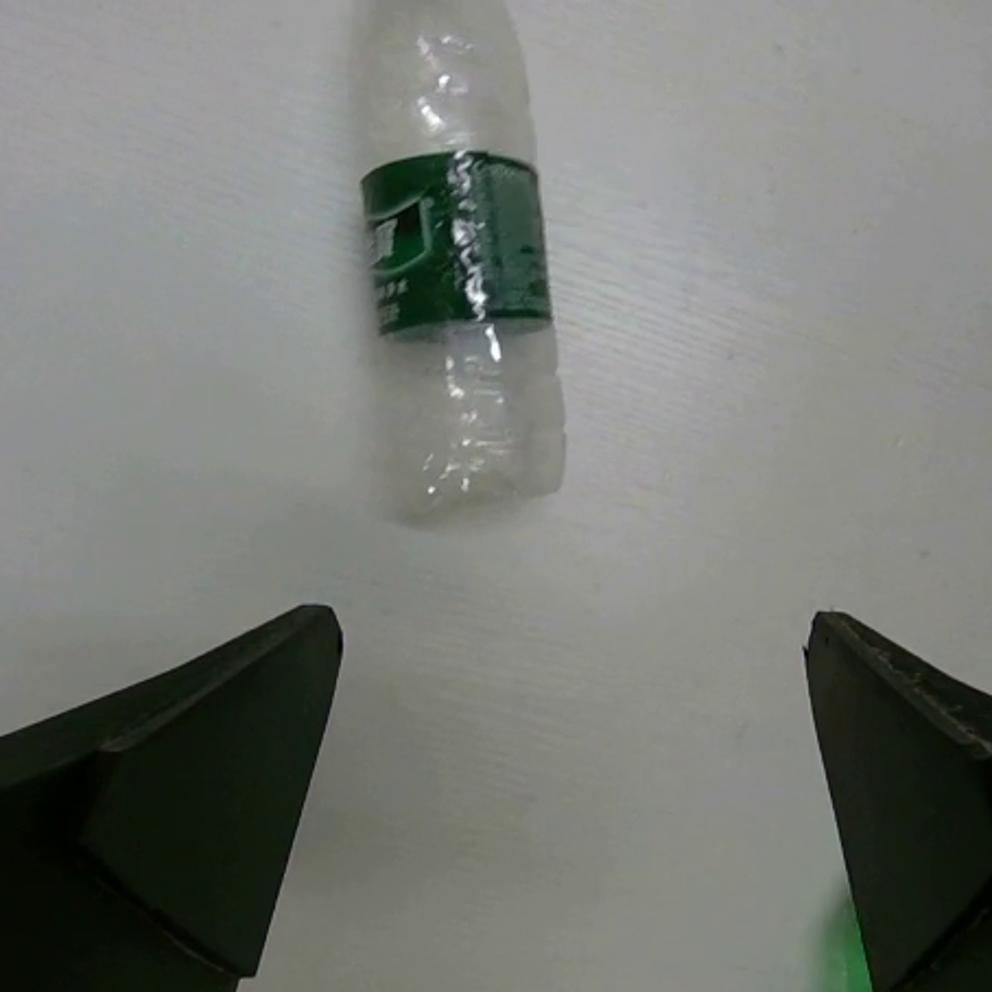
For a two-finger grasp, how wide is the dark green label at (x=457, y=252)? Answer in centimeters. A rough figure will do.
For the dark green label at (x=457, y=252), the width is 6 cm.

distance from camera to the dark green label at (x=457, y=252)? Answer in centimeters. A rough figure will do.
The distance from the camera to the dark green label at (x=457, y=252) is 28 cm.

